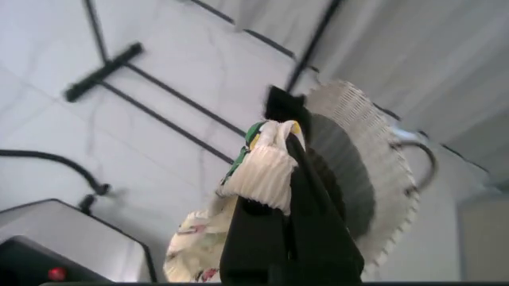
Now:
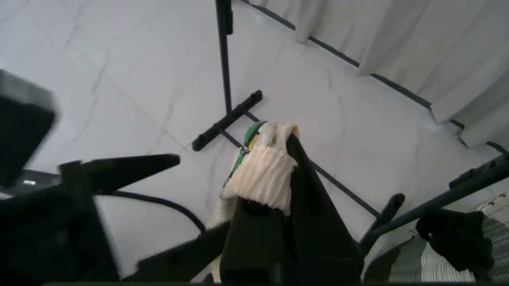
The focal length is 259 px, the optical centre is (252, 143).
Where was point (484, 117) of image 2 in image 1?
[329, 59]
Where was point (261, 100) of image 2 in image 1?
[142, 52]
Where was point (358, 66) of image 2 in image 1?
[233, 23]
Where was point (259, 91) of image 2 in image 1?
[139, 43]
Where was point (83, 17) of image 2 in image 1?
out of view
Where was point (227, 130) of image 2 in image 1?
[106, 81]
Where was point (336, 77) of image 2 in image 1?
[216, 33]
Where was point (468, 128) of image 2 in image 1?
[321, 71]
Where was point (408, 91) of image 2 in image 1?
[277, 45]
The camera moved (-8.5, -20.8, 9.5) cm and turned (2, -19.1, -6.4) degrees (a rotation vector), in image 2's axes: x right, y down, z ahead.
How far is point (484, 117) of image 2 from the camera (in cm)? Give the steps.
Match in image 1: (329, 59)
Lens distortion: small
Corrected for the turn = (329, 59) rotated by (-2, 19.1, 6.4) degrees = (447, 70)
Parallax in y = 70 - 117 = -47 px
Pixels from centre = 70 - 143 = -73 px
Depth = (focal length * move down - pixels from centre * move ahead) / parallax = (259 * (-20.8) - (-73) * 9.5) / (-47) = (-5387.2 - (-693.5)) / (-47) = -4693.7 / (-47) = 99.9 cm
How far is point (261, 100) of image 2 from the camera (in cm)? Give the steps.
Match in image 1: (142, 52)
Lens distortion: small
Corrected for the turn = (142, 52) rotated by (-2, 19.1, 6.4) degrees = (244, 62)
Parallax in y = 62 - 100 = -38 px
Pixels from centre = 62 - 143 = -81 px
Depth = (focal length * move down - pixels from centre * move ahead) / parallax = (259 * (-20.8) - (-81) * 9.5) / (-38) = (-5387.2 - (-769.5)) / (-38) = -4617.7 / (-38) = 121.5 cm
